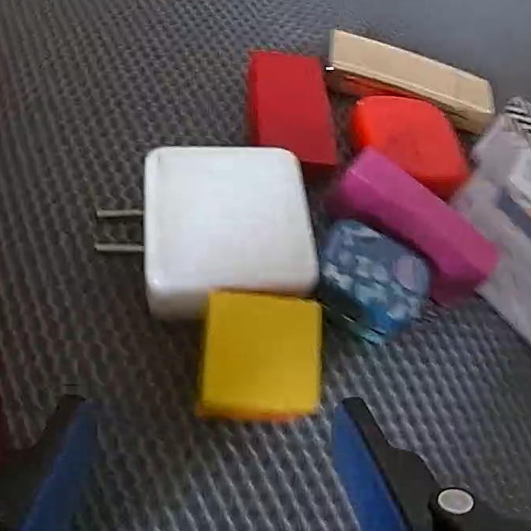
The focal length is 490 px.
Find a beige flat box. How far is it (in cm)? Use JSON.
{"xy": [413, 85], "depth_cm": 19.7}
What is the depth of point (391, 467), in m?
0.08
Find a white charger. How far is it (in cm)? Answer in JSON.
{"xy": [225, 229], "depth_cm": 14.4}
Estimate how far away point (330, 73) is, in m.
0.20
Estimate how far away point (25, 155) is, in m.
0.18
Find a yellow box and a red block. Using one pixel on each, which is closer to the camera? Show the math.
Yellow box: pixel (261, 353), depth ≈ 13.0 cm
Red block: pixel (289, 106), depth ≈ 18.8 cm
Comparison: 13.0 < 18.8
Closer: yellow box
